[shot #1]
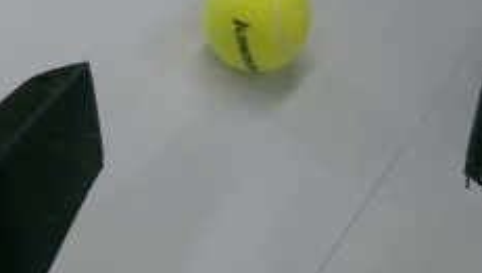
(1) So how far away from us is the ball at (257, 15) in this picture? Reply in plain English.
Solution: In camera coordinates, the ball at (257, 15) has a depth of 0.252 meters.
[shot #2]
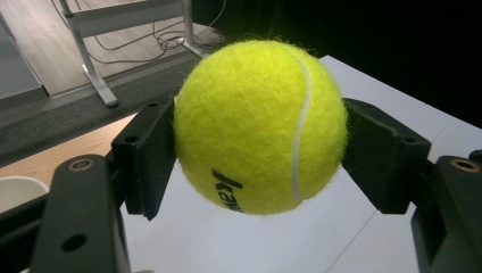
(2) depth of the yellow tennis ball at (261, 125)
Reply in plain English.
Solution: Along the camera's viewing axis, the yellow tennis ball at (261, 125) is 0.079 meters out.
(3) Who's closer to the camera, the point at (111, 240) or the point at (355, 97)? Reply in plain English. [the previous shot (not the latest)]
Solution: Between the point at (111, 240) and the point at (355, 97), the lens is nearest to the point at (111, 240).
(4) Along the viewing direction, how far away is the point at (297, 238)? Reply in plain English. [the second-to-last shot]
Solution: Seen from the camera, the point at (297, 238) lies at a depth of 0.239 meters.
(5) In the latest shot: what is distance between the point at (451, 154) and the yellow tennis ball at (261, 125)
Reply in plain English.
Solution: The yellow tennis ball at (261, 125) lies at a distance from the point at (451, 154) of about 0.493 meters.
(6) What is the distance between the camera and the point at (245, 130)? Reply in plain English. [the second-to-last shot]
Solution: The point at (245, 130) lies at roughly 0.273 meters from the camera.
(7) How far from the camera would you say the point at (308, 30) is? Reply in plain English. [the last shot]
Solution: The point at (308, 30) lies at roughly 1.524 meters from the camera.
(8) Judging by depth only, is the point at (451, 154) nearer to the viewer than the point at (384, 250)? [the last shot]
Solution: no
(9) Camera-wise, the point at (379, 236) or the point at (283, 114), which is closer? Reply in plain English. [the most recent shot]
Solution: Between the point at (379, 236) and the point at (283, 114), the one more in the foreground is the point at (283, 114).
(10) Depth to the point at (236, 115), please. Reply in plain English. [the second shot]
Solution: Seen from the camera, the point at (236, 115) lies at a depth of 0.080 meters.
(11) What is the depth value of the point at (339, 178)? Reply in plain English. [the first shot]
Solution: The camera sees the point at (339, 178) at a depth of 0.263 meters.
